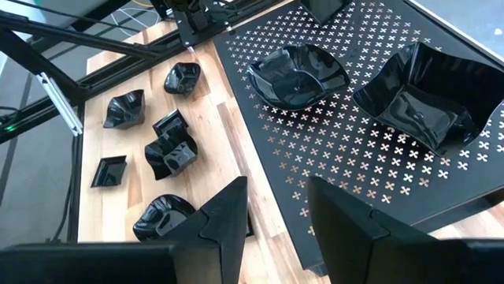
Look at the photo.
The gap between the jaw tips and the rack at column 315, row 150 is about 13.7 cm.
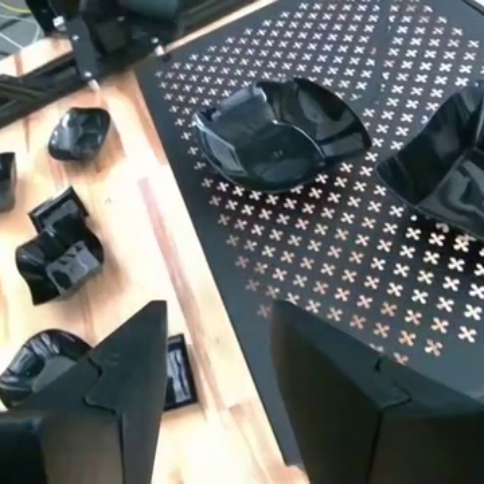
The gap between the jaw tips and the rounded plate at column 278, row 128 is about 17.2 cm.
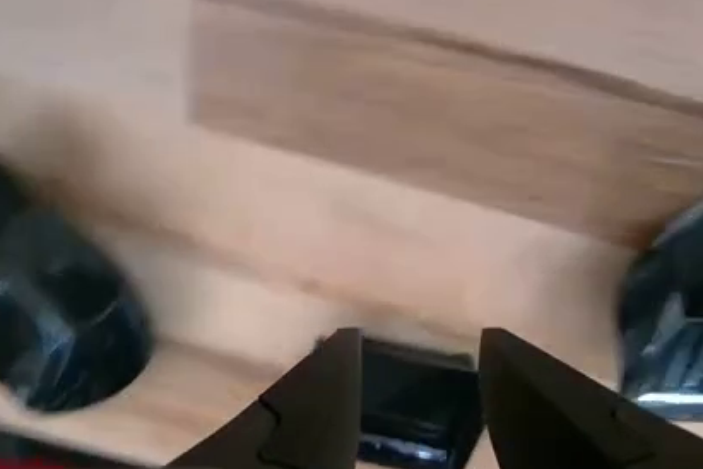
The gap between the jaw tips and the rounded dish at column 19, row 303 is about 13.6 cm.
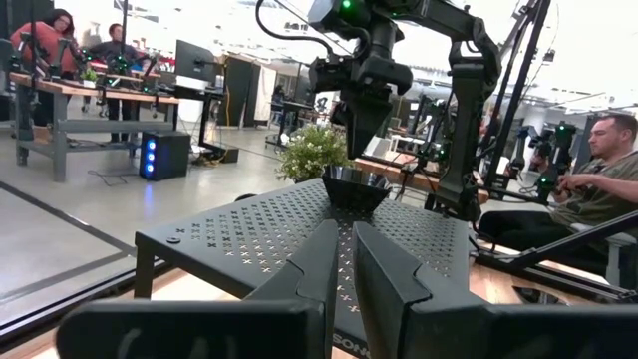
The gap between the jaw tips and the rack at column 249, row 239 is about 17.0 cm.
